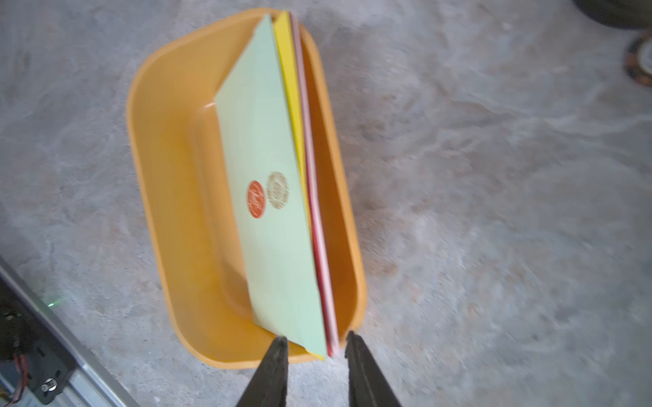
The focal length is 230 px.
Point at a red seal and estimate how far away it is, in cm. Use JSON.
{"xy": [254, 191], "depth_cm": 19.3}
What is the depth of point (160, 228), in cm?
20.7
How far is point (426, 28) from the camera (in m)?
0.21
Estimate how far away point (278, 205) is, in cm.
16.9
